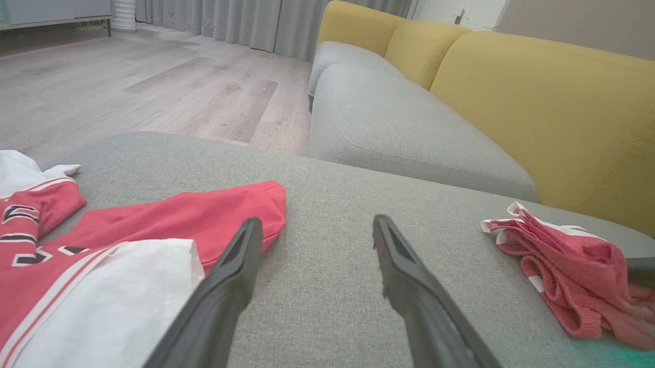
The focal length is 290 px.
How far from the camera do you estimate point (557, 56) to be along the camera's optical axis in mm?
879

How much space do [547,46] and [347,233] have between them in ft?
3.517

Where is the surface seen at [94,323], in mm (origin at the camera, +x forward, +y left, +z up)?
(142, 127, -76)

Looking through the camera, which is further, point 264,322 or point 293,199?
point 293,199

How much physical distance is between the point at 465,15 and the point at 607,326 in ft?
7.680

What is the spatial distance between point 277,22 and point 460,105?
2839mm

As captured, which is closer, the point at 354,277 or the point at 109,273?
the point at 109,273

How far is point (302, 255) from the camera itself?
0.844ft

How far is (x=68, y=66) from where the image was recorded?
154.7 cm

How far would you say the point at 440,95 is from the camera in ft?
4.923

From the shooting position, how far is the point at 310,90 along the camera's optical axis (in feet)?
6.084

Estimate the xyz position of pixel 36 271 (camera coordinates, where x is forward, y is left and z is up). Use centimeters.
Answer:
(15.8, 17.8, -5.3)

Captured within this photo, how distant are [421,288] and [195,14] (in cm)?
406.3

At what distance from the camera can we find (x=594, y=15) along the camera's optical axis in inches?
43.05

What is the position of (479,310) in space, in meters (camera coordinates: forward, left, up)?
(0.251, -0.135, -0.113)

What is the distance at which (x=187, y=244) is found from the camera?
0.550ft

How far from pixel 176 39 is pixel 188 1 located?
0.705 meters

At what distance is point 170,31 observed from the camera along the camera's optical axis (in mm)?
3143

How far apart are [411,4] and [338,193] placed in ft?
12.091

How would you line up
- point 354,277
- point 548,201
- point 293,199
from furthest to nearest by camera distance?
point 548,201
point 293,199
point 354,277

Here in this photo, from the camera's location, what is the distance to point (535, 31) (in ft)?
4.577

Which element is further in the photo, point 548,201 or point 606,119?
point 548,201

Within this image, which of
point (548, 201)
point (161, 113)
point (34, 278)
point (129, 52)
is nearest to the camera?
point (34, 278)
